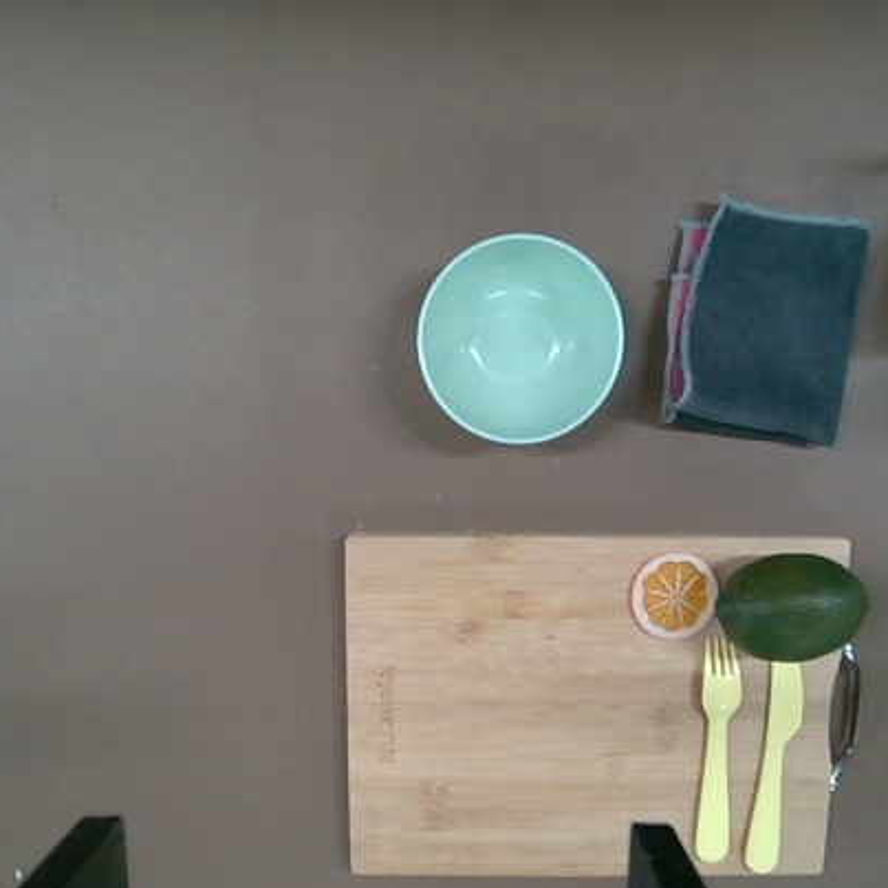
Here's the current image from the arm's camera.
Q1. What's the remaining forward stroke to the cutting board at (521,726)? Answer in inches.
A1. About 15.8 in, forward only.

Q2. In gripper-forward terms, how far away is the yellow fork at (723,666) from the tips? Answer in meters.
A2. The yellow fork at (723,666) is 0.389 m ahead.

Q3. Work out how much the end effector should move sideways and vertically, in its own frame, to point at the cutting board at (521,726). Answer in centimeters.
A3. It's 6.8 cm right and 11.8 cm down.

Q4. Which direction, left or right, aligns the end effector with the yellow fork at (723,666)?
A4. Right, as far as I can tell.

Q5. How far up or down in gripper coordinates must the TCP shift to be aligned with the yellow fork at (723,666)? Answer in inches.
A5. Move the gripper 2.9 in down.

